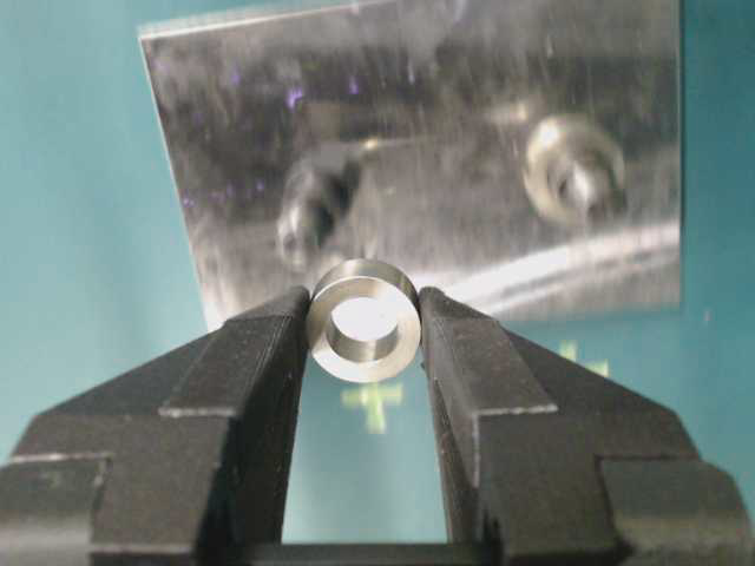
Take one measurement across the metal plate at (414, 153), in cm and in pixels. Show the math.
Physical span ≈ 14.9 cm
Edge pixels: (171, 168), (680, 152)
Apparent span = sqrt((680 - 171)^2 + (168 - 152)^2) = 509 px
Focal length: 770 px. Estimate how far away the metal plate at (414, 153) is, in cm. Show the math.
Distance = focal length * physical span / apparent span = 770 * 14.9 / 509 = 22.5 cm
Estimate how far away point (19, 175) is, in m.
0.256
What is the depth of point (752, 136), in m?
0.241
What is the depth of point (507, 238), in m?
0.231
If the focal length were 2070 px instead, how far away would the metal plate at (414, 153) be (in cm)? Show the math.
Distance = focal length * physical span / apparent span = 2070 * 14.9 / 509 = 60.6 cm
